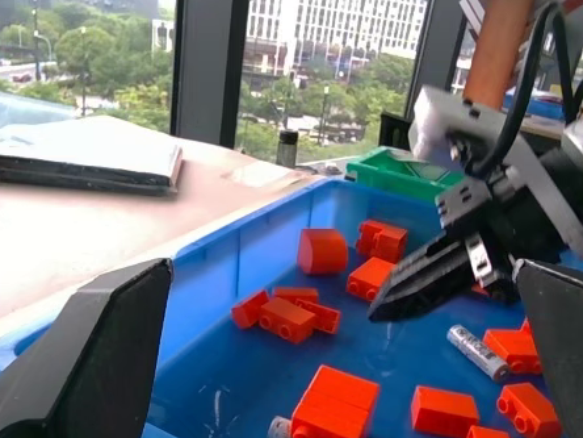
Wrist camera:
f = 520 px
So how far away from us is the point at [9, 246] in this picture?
About 0.407 metres from the camera.
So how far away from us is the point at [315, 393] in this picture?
About 0.232 metres from the camera.
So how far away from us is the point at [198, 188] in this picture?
About 0.617 metres from the camera.
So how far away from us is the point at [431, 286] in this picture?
About 0.290 metres from the camera.
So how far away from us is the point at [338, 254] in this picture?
About 0.411 metres from the camera.
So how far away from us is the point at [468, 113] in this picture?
About 0.253 metres from the camera.
